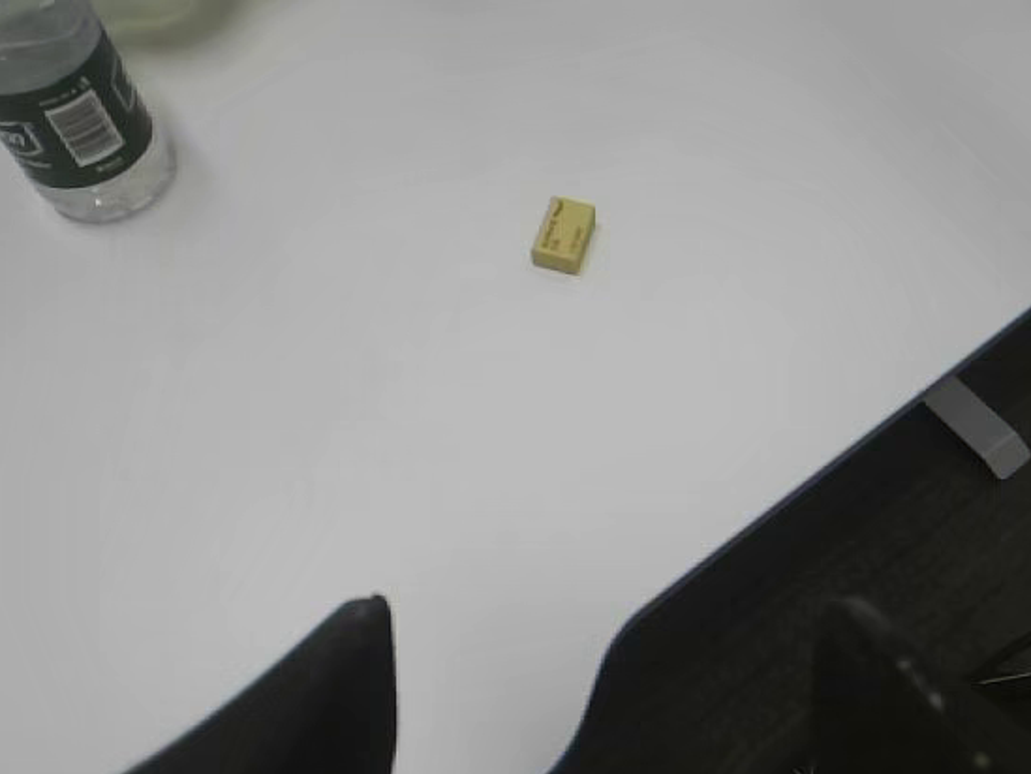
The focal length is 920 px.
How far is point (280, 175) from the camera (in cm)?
42.7
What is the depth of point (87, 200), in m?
0.388
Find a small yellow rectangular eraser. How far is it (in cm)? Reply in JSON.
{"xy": [562, 245], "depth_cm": 39.9}
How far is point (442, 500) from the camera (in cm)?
35.1
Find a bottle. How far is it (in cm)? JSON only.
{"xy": [61, 102], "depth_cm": 34.6}
